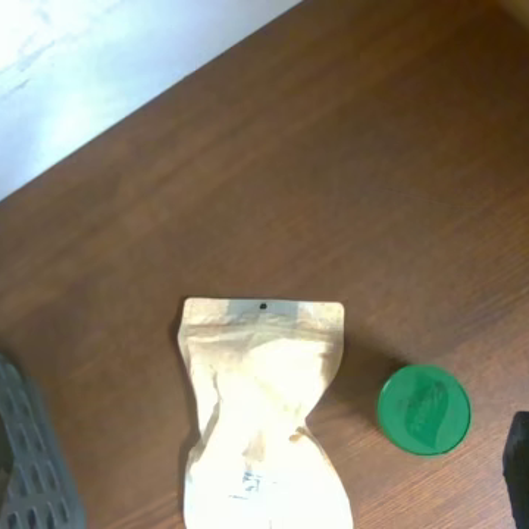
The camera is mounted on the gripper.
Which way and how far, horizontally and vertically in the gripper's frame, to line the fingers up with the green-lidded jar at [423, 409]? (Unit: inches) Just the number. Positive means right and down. +4.6, +6.7
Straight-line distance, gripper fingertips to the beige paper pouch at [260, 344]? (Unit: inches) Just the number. 13.3
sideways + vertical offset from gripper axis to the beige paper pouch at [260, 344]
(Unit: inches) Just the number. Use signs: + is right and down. -0.1, +6.9
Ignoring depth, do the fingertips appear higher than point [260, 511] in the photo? yes
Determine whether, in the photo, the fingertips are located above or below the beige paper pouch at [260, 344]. below
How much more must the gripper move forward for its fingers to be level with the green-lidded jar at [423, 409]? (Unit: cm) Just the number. 20.0
